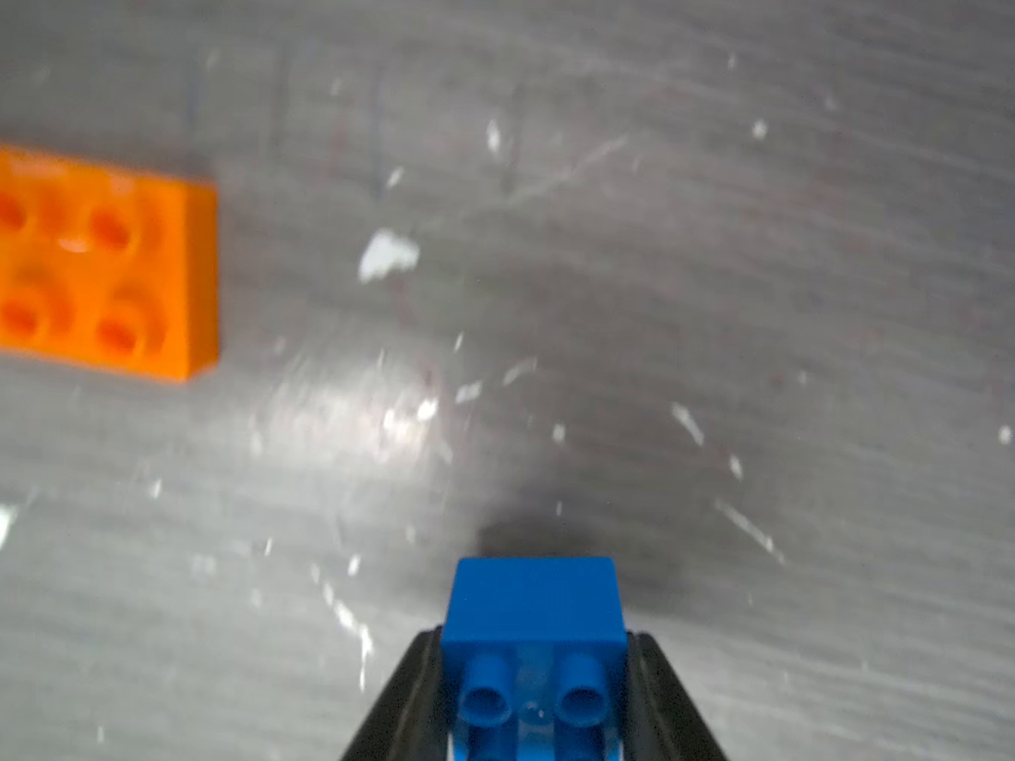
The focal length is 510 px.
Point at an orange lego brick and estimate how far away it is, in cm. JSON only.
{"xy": [17, 250], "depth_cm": 8.1}
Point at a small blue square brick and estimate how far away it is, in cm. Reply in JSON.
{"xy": [533, 635], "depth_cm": 8.2}
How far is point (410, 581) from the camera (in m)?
0.108
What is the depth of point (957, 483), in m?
0.098
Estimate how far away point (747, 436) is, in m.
0.097
